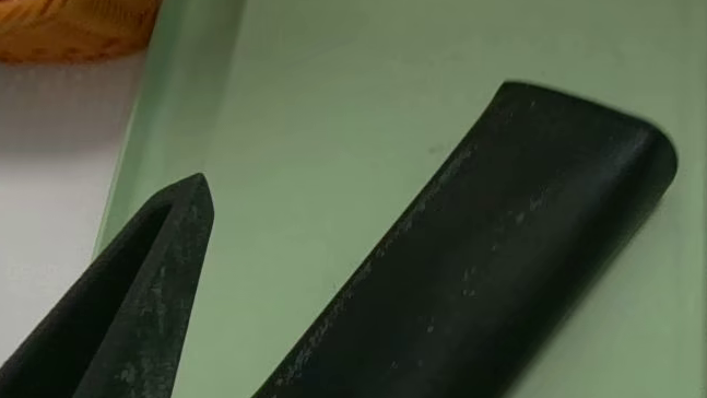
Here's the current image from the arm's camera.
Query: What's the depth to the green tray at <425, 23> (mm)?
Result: Approx. 319 mm
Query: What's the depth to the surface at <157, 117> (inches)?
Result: Approx. 14.2 in
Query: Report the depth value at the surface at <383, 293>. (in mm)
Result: Approx. 244 mm
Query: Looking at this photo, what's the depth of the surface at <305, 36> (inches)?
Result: Approx. 13.5 in
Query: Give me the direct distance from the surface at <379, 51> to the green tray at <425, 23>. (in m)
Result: Approx. 0.024 m
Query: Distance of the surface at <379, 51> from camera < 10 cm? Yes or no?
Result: No
